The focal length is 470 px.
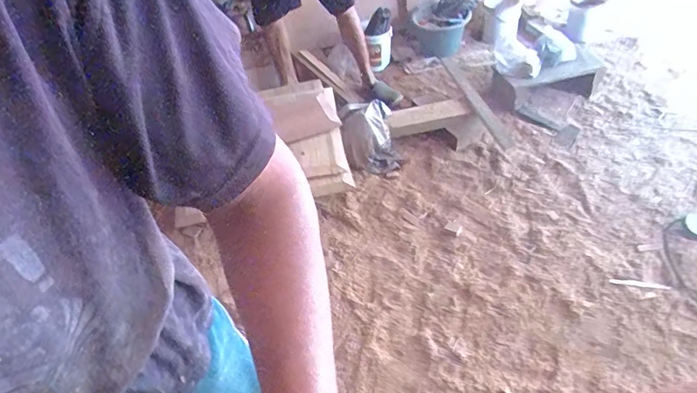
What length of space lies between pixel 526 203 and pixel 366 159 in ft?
1.809

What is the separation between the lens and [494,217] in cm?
142.2

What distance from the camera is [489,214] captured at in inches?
56.69

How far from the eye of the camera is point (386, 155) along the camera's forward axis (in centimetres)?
163.8

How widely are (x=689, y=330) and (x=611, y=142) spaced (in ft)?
1.960

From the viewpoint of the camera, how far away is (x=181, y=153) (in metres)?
0.271

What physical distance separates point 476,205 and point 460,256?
18.5 centimetres

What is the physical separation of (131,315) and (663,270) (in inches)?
52.05

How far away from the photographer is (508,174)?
1553 mm

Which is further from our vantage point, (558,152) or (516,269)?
(558,152)

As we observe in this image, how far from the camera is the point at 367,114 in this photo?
1622mm

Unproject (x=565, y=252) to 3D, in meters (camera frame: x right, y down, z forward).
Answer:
(0.603, 0.156, 1.308)

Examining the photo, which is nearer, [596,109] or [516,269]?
[516,269]

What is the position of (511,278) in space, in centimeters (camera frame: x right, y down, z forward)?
(45.4, 23.0, 131.1)

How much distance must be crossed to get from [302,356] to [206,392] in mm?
320

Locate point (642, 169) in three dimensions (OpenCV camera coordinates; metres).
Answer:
(0.863, -0.080, 1.381)

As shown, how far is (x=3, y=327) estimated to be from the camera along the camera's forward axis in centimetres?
21.9

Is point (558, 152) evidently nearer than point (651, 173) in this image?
No

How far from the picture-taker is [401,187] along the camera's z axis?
1.624 meters

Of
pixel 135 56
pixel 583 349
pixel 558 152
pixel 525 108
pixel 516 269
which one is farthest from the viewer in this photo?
pixel 525 108

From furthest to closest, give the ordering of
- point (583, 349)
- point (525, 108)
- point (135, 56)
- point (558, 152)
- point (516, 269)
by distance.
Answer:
1. point (525, 108)
2. point (558, 152)
3. point (516, 269)
4. point (583, 349)
5. point (135, 56)

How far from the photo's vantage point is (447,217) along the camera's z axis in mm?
1502

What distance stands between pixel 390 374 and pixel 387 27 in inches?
52.00
